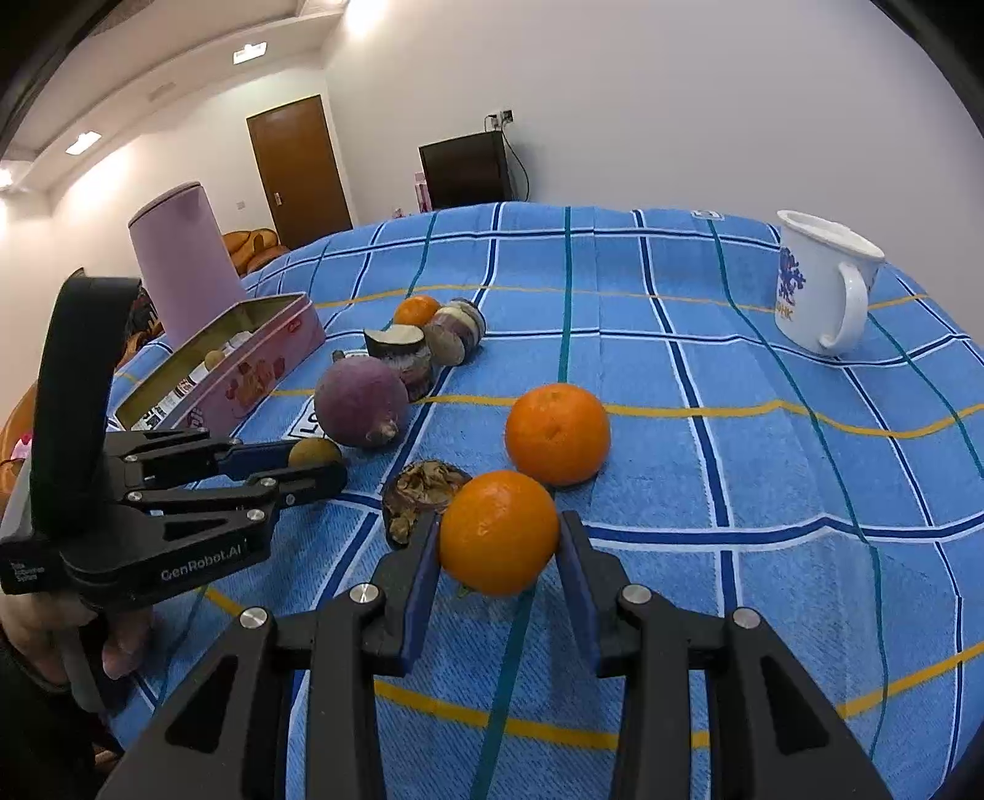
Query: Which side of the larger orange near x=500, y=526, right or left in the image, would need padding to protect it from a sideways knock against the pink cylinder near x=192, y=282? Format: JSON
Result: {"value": "left"}
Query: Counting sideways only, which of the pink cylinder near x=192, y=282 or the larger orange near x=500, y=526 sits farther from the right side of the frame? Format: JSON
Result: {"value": "the pink cylinder"}
